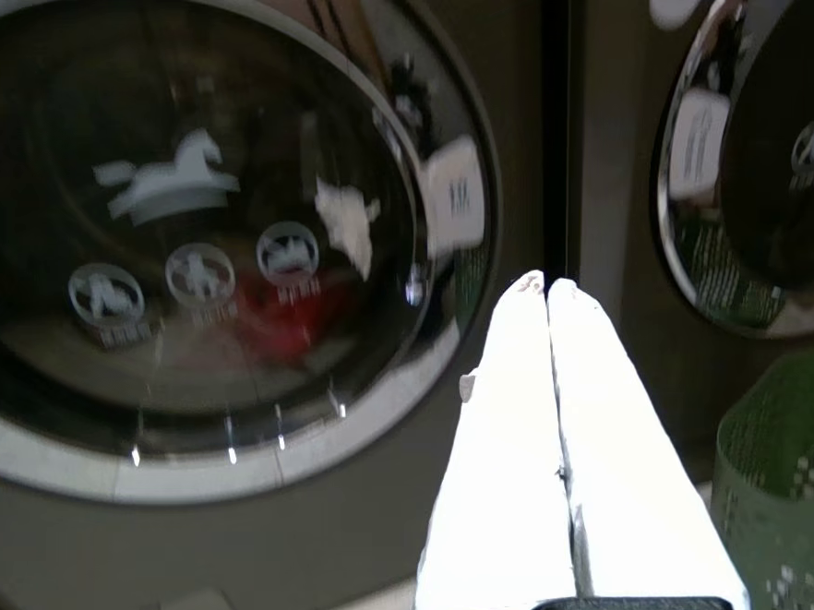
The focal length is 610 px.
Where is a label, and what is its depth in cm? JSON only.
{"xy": [700, 121], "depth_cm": 56.4}
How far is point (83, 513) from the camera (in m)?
0.602
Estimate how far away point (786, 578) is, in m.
0.627
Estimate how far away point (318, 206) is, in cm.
51.0
